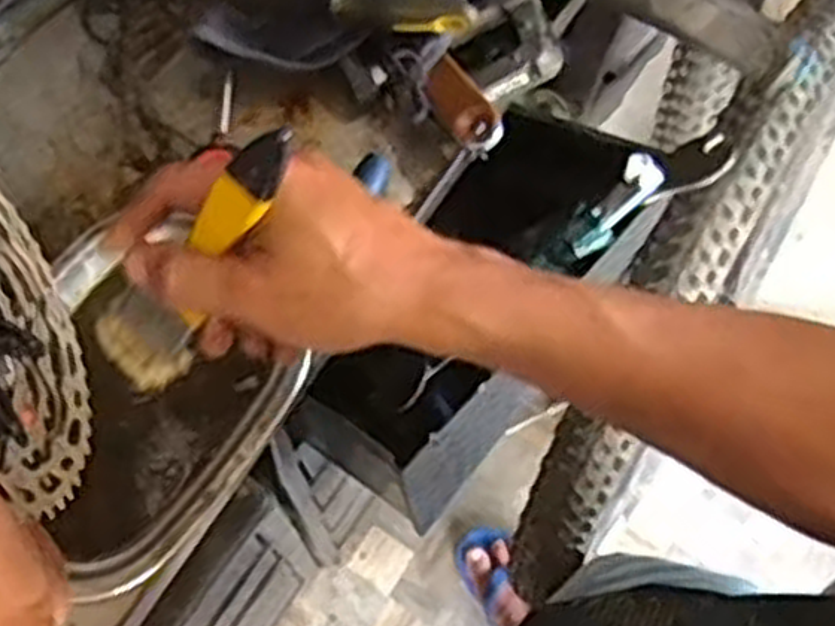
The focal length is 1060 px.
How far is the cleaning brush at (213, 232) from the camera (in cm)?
44.4
